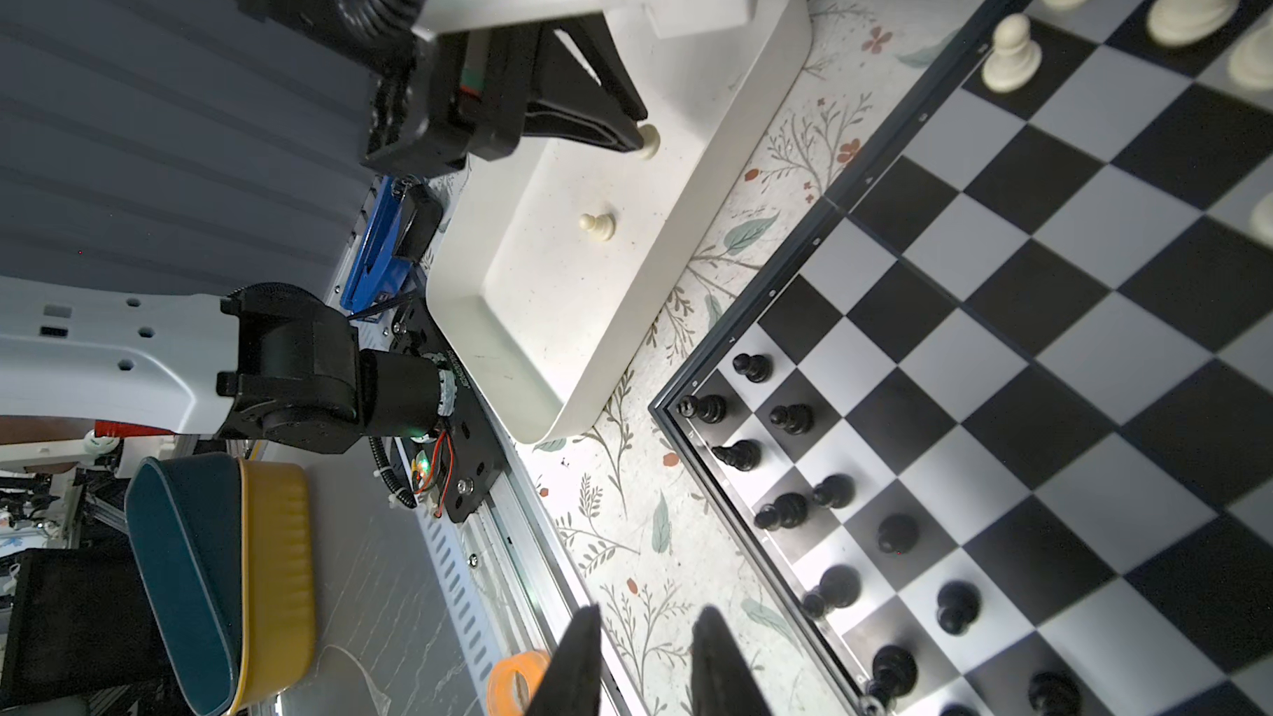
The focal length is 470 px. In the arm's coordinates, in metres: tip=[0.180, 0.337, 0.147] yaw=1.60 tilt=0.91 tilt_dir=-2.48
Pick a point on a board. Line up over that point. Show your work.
Board: pixel (1061, 364)
Going straight down, the gripper lands at: (822, 555)
Offset right in the image ≈ 0.081 m
Offset up in the image ≈ 0.061 m
Image right, in the arm's axes = (cos(yaw), sin(yaw)) = (cos(1.60), sin(1.60)) = (-0.029, 1.000)
Image up, in the arm's axes = (-sin(yaw), cos(yaw)) = (-1.000, -0.029)
Move = offset right × image right + offset up × image up = 0.081 × (-0.029, 1.000) + 0.061 × (-1.000, -0.029) = (-0.063, 0.079) m
Target = tip + move = (0.180, 0.337) + (-0.063, 0.079) = (0.117, 0.416) m
Length of the move = √((-0.063)² + 0.079²) = 0.101 m
Already lined up (within 0.02 m)? 0.101 ≥ 0.02, so no
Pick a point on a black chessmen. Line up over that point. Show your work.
Black chessmen: pixel (959, 598)
Going straight down, the gripper lands at: (822, 555)
Offset right in the image ≈ 0.045 m
Offset up in the image ≈ -0.008 m
Image right, in the arm's axes = (cos(yaw), sin(yaw)) = (cos(1.60), sin(1.60)) = (-0.029, 1.000)
Image up, in the arm's axes = (-sin(yaw), cos(yaw)) = (-1.000, -0.029)
Move = offset right × image right + offset up × image up = 0.045 × (-0.029, 1.000) + (-0.008) × (-1.000, -0.029) = (0.007, 0.045) m
Target = tip + move = (0.180, 0.337) + (0.007, 0.045) = (0.187, 0.382) m
Length of the move = √(0.007² + 0.045²) = 0.046 m
Already lined up (within 0.02 m)? 0.046 ≥ 0.02, so no
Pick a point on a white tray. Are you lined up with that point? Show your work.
White tray: pixel (543, 300)
Going straight down, the gripper lands at: (822, 555)
Offset right in the image ≈ -0.188 m
Offset up in the image ≈ 0.144 m
Image right, in the arm's axes = (cos(yaw), sin(yaw)) = (cos(1.60), sin(1.60)) = (-0.029, 1.000)
Image up, in the arm's axes = (-sin(yaw), cos(yaw)) = (-1.000, -0.029)
Move = offset right × image right + offset up × image up = -0.188 × (-0.029, 1.000) + 0.144 × (-1.000, -0.029) = (-0.139, -0.192) m
Target = tip + move = (0.180, 0.337) + (-0.139, -0.192) = (0.041, 0.145) m
Length of the move = √((-0.139)² + (-0.192)²) = 0.237 m
Lined up (within 0.02 m)? 0.237 ≥ 0.02, so no
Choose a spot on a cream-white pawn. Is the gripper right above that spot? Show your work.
Cream-white pawn: pixel (1010, 67)
Going straight down, the gripper lands at: (822, 555)
Offset right in the image ≈ 0.081 m
Offset up in the image ≈ 0.157 m
Image right, in the arm's axes = (cos(yaw), sin(yaw)) = (cos(1.60), sin(1.60)) = (-0.029, 1.000)
Image up, in the arm's axes = (-sin(yaw), cos(yaw)) = (-1.000, -0.029)
Move = offset right × image right + offset up × image up = 0.081 × (-0.029, 1.000) + 0.157 × (-1.000, -0.029) = (-0.159, 0.076) m
Target = tip + move = (0.180, 0.337) + (-0.159, 0.076) = (0.021, 0.413) m
Length of the move = √((-0.159)² + 0.076²) = 0.176 m
Lined up (within 0.02 m)? 0.176 ≥ 0.02, so no
